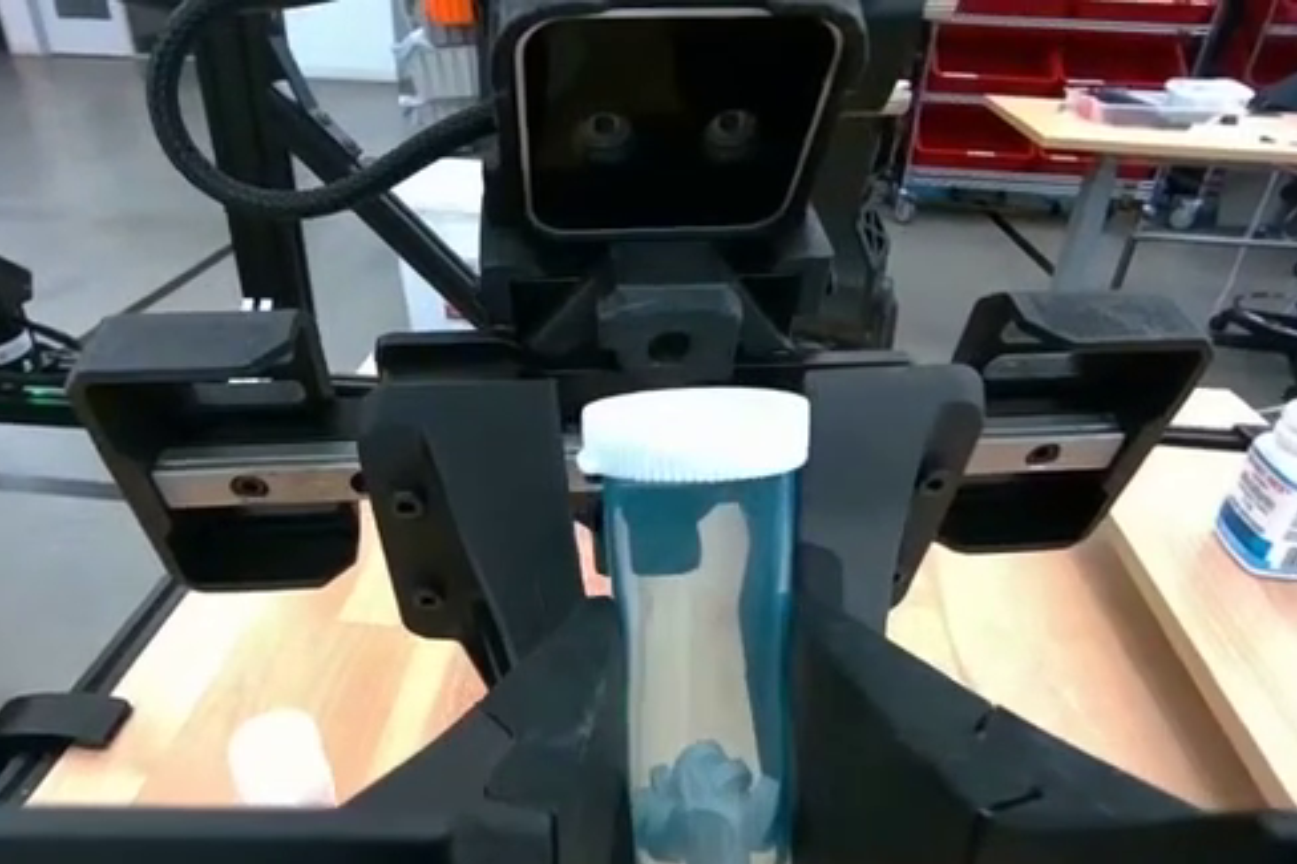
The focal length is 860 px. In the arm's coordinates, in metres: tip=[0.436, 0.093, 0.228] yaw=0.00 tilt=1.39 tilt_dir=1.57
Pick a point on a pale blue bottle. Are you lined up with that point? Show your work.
Pale blue bottle: pixel (692, 676)
Going straight down, the gripper lands at: (697, 628)
Error right in the image ~ -0.001 m
Error up in the image ~ -0.011 m
Image right, in the arm's axes = (cos(yaw), sin(yaw)) = (cos(0.00), sin(0.00)) = (1.000, 0.000)
Image up, in the arm's axes = (-sin(yaw), cos(yaw)) = (0.000, 1.000)
Move = error right * image right + error up * image up = -0.001 * (1.000, 0.000) + (-0.011) * (0.000, 1.000) = (-0.001, -0.011) m
New position = tip + move = (0.436, 0.093) + (-0.001, -0.011) = (0.435, 0.082) m
Distance to move = sqrt((-0.001)**2 + (-0.011)**2) = 0.011 m
Lined up (within 0.02 m)? 0.011 < 0.02, so yes
